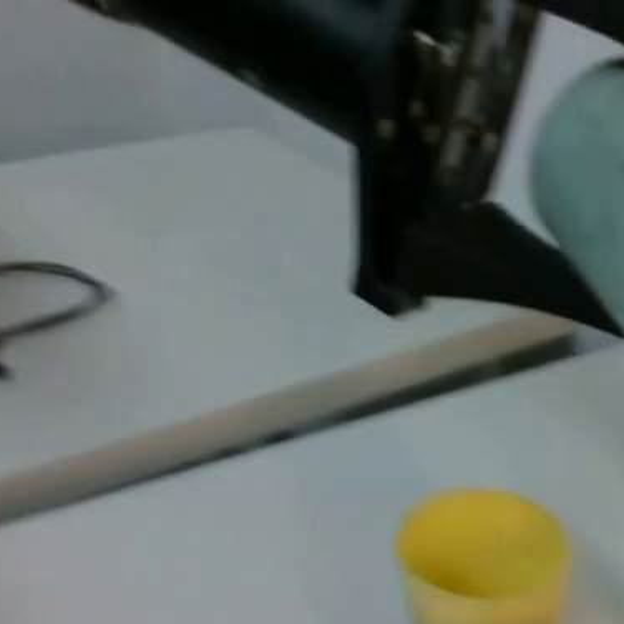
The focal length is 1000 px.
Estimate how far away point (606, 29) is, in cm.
26.7
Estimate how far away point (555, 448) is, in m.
0.68
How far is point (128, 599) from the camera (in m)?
0.54
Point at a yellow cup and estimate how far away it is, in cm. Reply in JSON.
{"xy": [483, 555], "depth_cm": 48.5}
